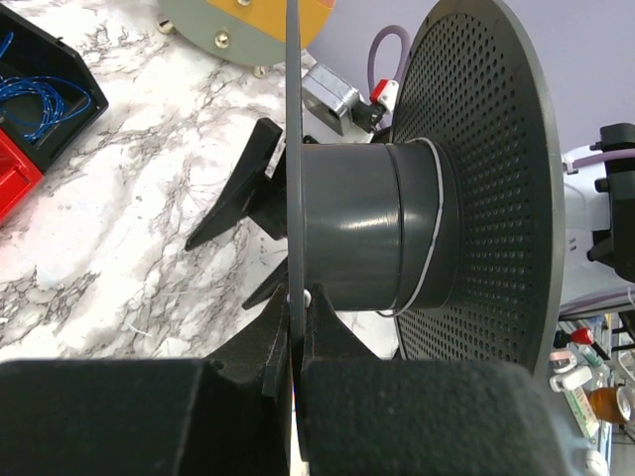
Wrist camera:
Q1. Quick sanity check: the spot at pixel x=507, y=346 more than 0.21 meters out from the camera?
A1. No.

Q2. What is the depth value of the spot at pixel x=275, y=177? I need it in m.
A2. Roughly 0.345 meters from the viewpoint.

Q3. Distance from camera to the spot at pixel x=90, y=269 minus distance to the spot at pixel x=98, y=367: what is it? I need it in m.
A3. 0.386 meters more distance.

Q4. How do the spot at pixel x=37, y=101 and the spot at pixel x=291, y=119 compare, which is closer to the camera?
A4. The closer one is the spot at pixel x=291, y=119.

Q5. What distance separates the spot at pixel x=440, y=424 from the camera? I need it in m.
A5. Depth: 0.030 meters.

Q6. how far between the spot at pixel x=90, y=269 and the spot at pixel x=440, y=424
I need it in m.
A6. My estimate is 0.468 meters.

